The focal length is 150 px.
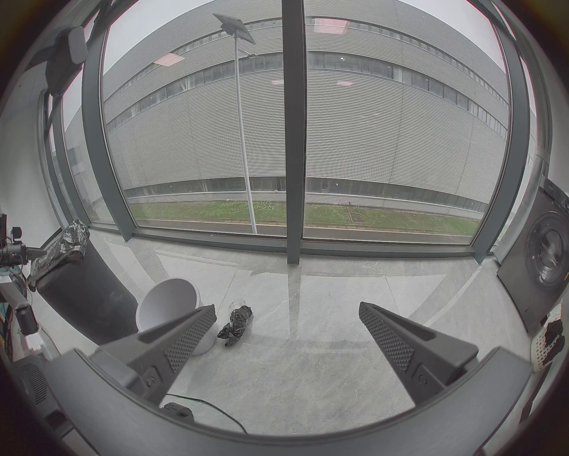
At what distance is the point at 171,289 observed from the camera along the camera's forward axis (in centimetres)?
44.5

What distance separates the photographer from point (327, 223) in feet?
2.652

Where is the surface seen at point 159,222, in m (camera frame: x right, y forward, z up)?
(-0.938, 0.960, 0.046)

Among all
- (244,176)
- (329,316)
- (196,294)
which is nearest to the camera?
(196,294)

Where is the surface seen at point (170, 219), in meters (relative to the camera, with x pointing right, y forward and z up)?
(-0.800, 0.930, 0.066)

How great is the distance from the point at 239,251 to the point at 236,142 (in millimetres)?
566

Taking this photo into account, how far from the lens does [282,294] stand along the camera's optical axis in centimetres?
63.0

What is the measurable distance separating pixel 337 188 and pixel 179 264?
94.5 cm

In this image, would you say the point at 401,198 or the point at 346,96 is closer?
the point at 346,96

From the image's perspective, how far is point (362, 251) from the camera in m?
0.744

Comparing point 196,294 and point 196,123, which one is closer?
point 196,294

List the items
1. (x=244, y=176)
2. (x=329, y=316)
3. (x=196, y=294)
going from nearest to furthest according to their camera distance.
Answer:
(x=196, y=294) < (x=329, y=316) < (x=244, y=176)

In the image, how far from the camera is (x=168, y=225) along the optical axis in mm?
961

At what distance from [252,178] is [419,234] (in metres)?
1.008

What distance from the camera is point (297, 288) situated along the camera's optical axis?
2.144ft

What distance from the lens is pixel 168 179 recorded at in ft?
2.503

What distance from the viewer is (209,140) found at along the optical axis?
2.069 ft

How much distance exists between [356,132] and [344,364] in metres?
0.885

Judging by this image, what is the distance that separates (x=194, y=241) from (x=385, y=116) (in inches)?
48.03

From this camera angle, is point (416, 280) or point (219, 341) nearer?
point (219, 341)

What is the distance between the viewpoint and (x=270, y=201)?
30.55 inches

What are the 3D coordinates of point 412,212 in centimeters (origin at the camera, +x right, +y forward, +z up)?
(71.7, 69.3, 8.8)

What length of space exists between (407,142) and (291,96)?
559 millimetres
